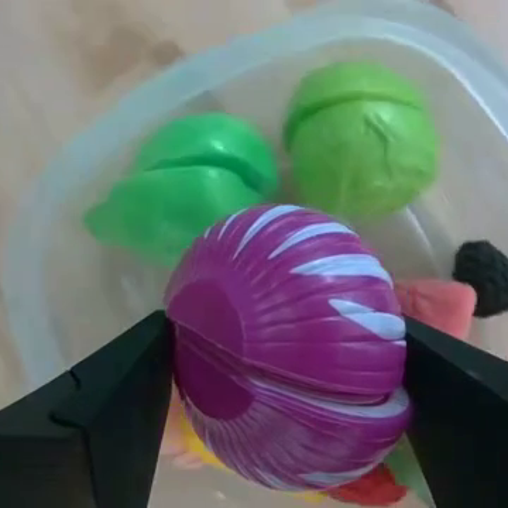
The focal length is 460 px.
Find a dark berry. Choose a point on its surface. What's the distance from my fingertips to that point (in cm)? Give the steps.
Where the fingertips would meet: at (290, 333), depth: about 10.9 cm
Dark berry: at (491, 275), depth: about 16.1 cm
Forward = object depth - fingertip depth = 16.1 - 10.9 = 5.2 cm
Right of the fingertips: about 7.6 cm
Down from the fingertips: about -1.1 cm
Distance = sqrt(forward^2 + right^2 + down^2) = sqrt(5.2^2 + 7.6^2 + (-1.1)^2) = 9.3 cm
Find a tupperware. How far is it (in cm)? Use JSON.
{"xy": [51, 225], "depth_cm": 18.6}
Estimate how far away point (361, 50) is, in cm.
18.6
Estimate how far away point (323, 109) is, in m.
0.144
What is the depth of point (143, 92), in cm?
18.8
